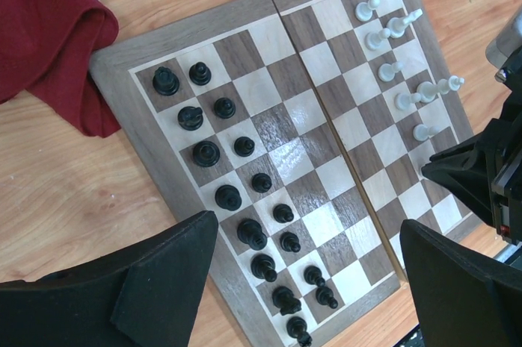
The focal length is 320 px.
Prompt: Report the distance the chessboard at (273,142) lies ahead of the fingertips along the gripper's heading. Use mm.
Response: About 110mm.

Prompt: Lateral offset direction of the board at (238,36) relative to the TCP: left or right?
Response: Left, judging by the image.

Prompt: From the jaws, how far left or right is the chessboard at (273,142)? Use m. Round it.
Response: Something like 0.03m to the left.

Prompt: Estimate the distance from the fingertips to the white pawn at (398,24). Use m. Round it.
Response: I'd put it at 0.22m.

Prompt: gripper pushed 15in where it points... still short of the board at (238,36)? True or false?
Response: False

